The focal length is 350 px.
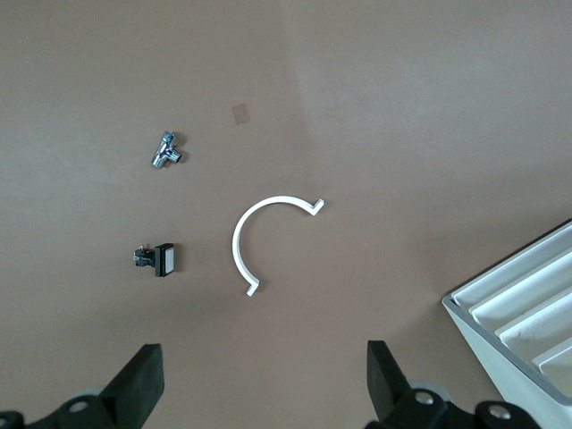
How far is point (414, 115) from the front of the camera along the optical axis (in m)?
0.556

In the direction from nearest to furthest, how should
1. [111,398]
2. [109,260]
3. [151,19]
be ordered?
[111,398] → [151,19] → [109,260]

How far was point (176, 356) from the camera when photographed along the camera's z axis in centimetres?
61.2

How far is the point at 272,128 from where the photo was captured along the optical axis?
559mm

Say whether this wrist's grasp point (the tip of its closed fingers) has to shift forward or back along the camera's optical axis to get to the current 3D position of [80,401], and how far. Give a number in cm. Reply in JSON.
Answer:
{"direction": "back", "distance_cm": 6.0}

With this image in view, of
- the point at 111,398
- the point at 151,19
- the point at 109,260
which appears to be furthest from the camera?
the point at 109,260

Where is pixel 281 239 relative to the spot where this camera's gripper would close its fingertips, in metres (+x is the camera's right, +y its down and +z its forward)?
(-0.001, -0.026, 0.420)

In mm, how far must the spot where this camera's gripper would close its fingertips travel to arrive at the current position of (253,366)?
497

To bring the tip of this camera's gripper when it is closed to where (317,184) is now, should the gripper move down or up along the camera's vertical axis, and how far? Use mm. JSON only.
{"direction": "up", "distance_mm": 118}

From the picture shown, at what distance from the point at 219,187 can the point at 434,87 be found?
38.3cm

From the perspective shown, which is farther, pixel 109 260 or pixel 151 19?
pixel 109 260

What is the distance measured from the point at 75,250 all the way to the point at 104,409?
573 mm

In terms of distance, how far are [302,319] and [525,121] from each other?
49.2 centimetres

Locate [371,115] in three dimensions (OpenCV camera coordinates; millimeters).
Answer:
(133, -165, 556)

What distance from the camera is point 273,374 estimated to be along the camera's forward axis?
618 mm

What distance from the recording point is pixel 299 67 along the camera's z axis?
0.546 metres

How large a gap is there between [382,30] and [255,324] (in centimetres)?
52.6

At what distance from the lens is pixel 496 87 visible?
55.0 cm

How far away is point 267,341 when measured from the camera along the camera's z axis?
0.609m

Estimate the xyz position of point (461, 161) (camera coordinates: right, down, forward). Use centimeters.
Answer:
(28.4, -9.4, 56.6)

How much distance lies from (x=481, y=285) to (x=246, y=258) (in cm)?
39.9

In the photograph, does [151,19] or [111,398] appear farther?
[151,19]

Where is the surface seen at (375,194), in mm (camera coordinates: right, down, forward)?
(144, -40, 574)

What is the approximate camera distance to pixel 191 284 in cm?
59.4

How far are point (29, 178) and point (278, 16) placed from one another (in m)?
0.483

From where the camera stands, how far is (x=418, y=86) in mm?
550
